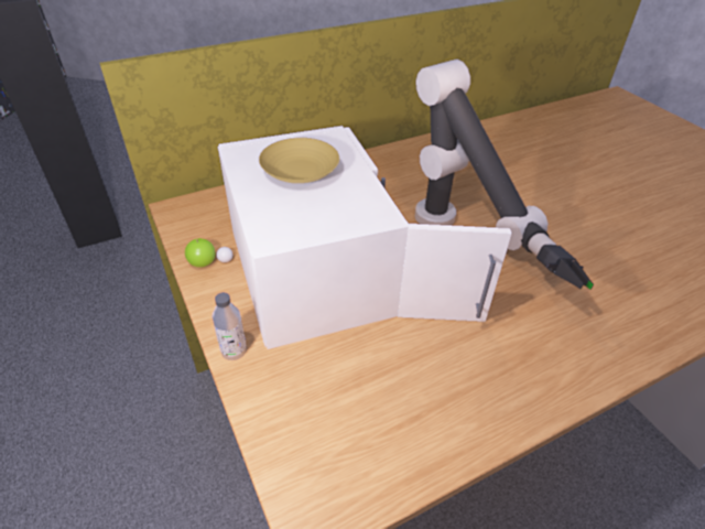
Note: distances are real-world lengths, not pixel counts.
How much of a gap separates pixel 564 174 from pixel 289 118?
903mm

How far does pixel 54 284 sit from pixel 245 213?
6.284 feet

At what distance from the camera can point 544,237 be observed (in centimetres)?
123.7

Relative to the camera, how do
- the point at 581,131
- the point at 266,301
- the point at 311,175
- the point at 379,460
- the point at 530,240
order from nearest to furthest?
1. the point at 379,460
2. the point at 266,301
3. the point at 311,175
4. the point at 530,240
5. the point at 581,131

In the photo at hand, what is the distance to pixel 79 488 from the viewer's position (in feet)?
5.88

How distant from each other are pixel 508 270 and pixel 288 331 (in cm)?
60.0

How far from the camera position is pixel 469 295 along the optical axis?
114.8cm

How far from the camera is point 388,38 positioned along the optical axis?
1.59m

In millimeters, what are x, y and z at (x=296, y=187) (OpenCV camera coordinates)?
(-121, -166, 1119)

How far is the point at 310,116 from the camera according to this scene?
163.1 centimetres

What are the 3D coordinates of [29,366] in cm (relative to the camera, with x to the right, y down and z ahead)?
(-135.3, 42.6, 215.7)

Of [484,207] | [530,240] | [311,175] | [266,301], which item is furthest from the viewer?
[484,207]

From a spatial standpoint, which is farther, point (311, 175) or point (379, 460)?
point (311, 175)

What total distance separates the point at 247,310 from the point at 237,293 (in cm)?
6.2

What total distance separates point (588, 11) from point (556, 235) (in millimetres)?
1014

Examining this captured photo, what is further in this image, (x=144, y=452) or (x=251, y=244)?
(x=144, y=452)

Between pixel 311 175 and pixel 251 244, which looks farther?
pixel 311 175

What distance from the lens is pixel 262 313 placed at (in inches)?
41.51

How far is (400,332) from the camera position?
117.7 centimetres

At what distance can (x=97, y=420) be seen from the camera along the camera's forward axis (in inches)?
78.06

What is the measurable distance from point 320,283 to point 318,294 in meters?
0.03

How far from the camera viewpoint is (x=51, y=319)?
2.35m

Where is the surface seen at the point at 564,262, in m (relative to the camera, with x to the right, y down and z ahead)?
(0.474, -0.004, 1.151)
